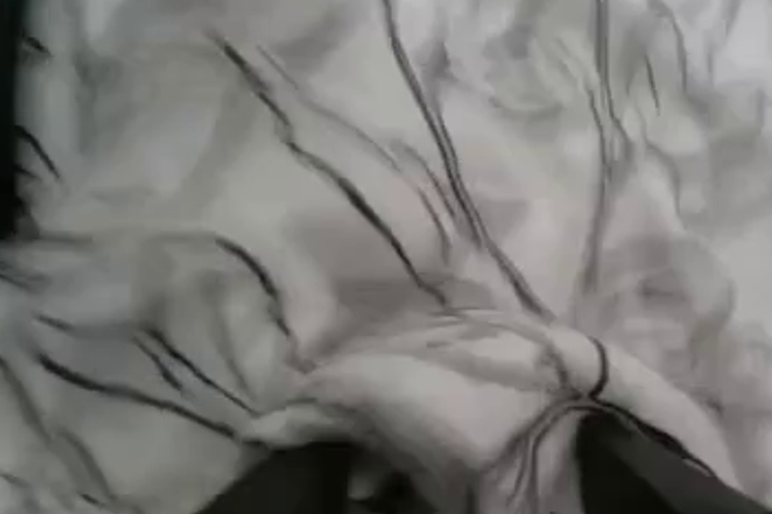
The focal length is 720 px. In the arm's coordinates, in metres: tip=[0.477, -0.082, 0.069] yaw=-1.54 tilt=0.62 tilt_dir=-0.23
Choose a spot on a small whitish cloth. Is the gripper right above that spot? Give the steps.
Small whitish cloth: pixel (476, 185)
Spot straight below the gripper: (462, 451)
Gap right in the picture: about 0.015 m
Gap up in the picture: about 0.064 m
Picture right, in the arm's axes = (cos(yaw), sin(yaw)) = (cos(-1.54), sin(-1.54)) = (0.031, -1.000)
Picture up, in the arm's axes = (-sin(yaw), cos(yaw)) = (1.000, 0.031)
Move = gap right * picture right + gap up * picture up = 0.015 * (0.031, -1.000) + 0.064 * (1.000, 0.031) = (0.064, -0.013) m
New position = tip + move = (0.477, -0.082) + (0.064, -0.013) = (0.541, -0.095) m
Length of the move = sqrt(0.064^2 + (-0.013)^2) = 0.065 m
Lined up (within 0.02 m)? 0.065 >= 0.02, so no
